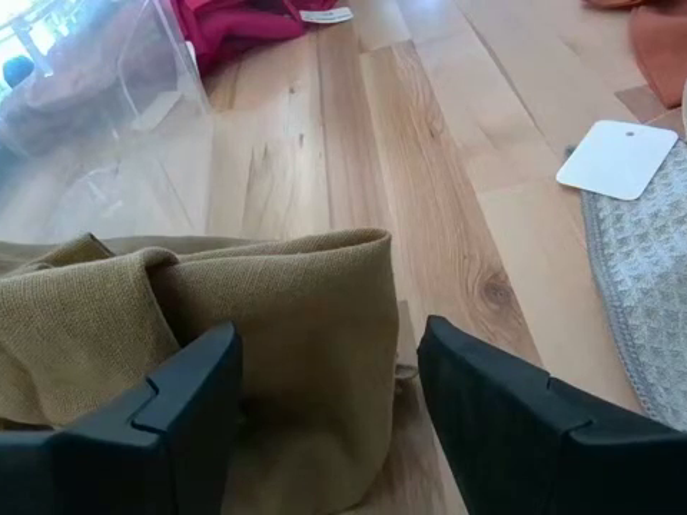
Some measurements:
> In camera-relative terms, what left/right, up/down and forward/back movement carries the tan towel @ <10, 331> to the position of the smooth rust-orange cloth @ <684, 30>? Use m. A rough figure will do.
right 0.29 m, up 0.14 m, forward 0.13 m
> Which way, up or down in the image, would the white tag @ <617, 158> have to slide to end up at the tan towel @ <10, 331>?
down
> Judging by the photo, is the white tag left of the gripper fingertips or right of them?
right
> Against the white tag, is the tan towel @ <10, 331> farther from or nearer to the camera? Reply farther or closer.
closer
